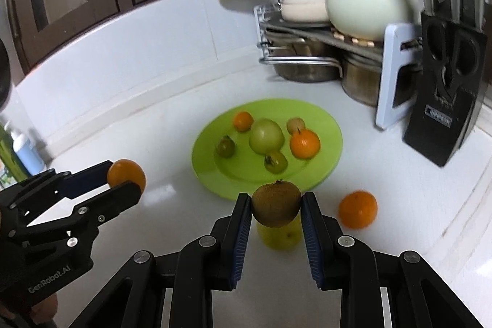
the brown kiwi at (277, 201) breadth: 2.5cm.
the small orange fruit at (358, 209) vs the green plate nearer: The small orange fruit.
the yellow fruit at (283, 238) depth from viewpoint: 18.7cm.
